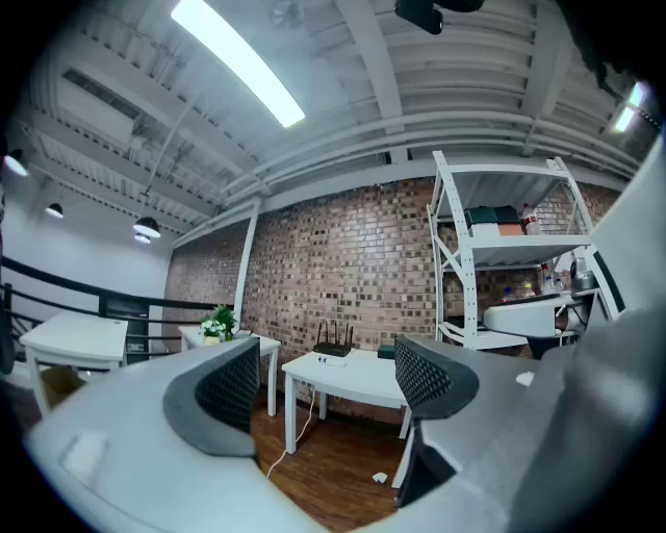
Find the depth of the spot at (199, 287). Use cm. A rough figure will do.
around 251 centimeters
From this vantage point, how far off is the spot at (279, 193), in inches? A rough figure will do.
around 81 inches
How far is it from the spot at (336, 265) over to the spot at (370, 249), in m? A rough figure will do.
around 0.35 meters
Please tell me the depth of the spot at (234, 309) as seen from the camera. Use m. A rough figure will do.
around 1.67 meters
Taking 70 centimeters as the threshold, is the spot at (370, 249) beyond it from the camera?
yes
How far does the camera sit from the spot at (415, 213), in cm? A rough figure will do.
around 127 centimeters
